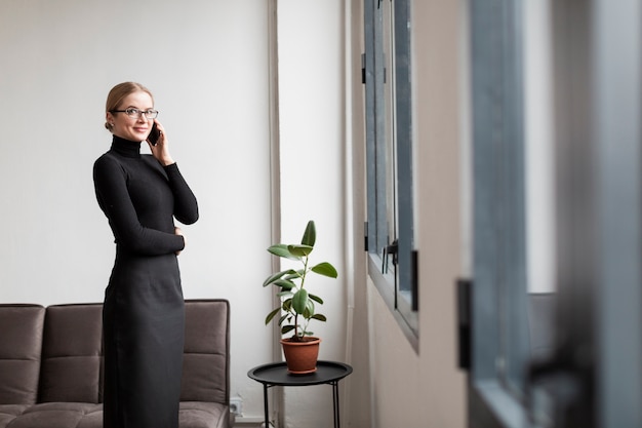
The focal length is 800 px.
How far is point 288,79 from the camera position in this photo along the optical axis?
4102 millimetres

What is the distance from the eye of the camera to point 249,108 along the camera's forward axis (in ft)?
14.1

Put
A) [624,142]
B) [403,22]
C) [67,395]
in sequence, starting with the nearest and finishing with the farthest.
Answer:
1. [624,142]
2. [403,22]
3. [67,395]

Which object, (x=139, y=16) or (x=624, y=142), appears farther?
(x=139, y=16)

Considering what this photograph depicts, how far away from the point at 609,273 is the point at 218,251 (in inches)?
147

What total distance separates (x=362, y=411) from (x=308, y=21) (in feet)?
6.54

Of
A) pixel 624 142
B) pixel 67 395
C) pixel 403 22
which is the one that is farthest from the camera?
pixel 67 395

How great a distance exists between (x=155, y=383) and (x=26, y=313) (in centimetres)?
140

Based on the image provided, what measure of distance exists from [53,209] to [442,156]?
332 cm

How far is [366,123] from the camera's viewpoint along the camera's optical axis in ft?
12.4

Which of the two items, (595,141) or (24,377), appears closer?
(595,141)

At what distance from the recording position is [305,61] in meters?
4.11

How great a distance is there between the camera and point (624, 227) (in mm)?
618

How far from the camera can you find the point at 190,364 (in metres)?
3.72

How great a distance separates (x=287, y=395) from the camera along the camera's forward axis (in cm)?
406

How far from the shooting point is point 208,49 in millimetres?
4277

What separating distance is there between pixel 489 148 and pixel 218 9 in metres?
3.42

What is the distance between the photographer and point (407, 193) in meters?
2.44

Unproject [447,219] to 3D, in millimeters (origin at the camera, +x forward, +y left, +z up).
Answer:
(1362, -215, -9)

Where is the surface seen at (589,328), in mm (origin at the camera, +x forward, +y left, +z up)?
(643, -215, -92)

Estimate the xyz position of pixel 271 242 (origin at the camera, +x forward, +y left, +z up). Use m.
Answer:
(4.27, 0.26, -0.15)

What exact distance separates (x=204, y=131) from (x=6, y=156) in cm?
106

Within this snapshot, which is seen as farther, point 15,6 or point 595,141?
point 15,6
